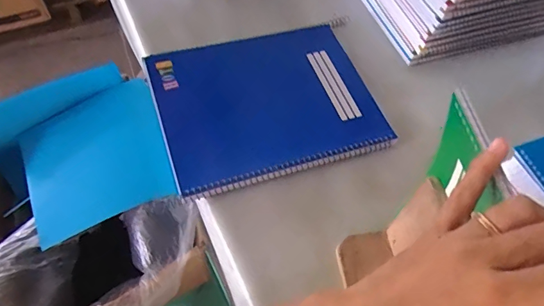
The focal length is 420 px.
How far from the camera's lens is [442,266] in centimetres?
20.9

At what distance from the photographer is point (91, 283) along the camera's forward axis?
0.56 meters

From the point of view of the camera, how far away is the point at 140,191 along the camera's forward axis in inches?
19.47

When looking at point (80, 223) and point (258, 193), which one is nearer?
point (258, 193)

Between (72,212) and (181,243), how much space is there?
0.435ft

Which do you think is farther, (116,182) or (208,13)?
(208,13)

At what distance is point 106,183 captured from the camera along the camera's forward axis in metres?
0.51

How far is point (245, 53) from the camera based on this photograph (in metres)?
0.53

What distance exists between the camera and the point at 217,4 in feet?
2.04

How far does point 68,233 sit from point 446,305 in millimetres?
418

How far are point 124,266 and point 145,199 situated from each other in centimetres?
14.4

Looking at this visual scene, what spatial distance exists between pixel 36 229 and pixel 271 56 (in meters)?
0.34

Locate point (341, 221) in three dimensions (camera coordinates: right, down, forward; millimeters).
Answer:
(69, 68, 420)

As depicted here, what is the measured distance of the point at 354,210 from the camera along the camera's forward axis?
0.43 metres

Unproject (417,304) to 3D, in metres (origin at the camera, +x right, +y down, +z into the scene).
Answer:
(0.071, 0.074, 0.208)

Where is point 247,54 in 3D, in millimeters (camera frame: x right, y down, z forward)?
(-30, -123, 528)

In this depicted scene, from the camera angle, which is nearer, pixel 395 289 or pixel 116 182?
pixel 395 289

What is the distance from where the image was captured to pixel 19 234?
0.47m

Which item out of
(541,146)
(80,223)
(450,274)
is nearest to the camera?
(450,274)

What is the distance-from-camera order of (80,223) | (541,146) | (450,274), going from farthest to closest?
(80,223)
(541,146)
(450,274)

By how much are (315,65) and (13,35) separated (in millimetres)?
1216

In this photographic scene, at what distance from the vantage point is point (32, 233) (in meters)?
0.48

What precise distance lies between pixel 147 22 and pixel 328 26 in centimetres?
24.4
